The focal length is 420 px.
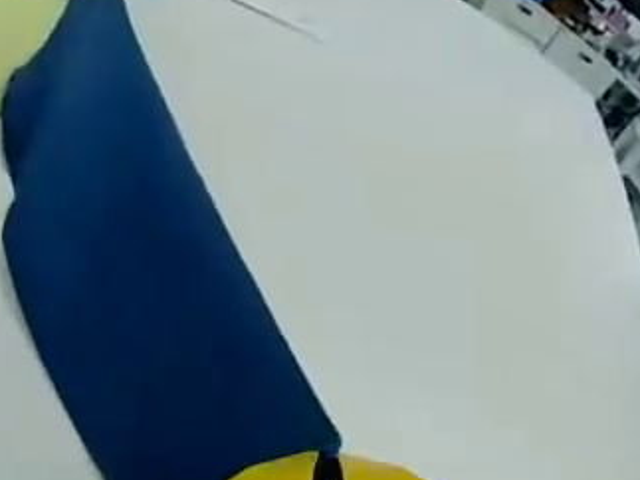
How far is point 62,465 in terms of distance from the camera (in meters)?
0.120

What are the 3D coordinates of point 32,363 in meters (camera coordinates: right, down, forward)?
(-0.119, 0.048, 0.138)

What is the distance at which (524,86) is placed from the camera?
22.17 inches

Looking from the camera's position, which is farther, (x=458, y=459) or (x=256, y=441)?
(x=458, y=459)

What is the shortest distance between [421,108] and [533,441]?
0.973 feet

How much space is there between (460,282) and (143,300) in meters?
0.186

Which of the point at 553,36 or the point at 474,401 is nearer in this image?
the point at 474,401

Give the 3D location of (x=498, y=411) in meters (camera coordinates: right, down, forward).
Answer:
(0.100, 0.094, 0.205)

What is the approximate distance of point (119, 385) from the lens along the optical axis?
14.4 cm

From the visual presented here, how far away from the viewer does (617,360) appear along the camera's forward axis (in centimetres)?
27.3

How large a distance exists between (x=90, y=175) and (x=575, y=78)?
2.326 meters

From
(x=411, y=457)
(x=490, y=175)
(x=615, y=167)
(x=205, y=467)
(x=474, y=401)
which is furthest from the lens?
(x=615, y=167)

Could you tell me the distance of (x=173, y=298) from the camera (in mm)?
162

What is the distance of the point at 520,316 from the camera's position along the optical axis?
256mm

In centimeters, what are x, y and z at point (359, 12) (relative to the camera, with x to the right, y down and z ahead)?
(4.8, -29.2, 48.1)

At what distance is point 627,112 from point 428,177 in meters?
2.946

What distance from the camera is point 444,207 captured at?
292 millimetres

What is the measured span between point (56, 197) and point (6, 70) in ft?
0.470

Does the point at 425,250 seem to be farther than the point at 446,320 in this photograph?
Yes

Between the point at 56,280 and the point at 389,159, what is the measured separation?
0.762 ft

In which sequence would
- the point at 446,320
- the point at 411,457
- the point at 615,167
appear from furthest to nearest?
the point at 615,167
the point at 446,320
the point at 411,457

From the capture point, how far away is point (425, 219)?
27.6 centimetres

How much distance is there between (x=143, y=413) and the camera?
0.140 metres
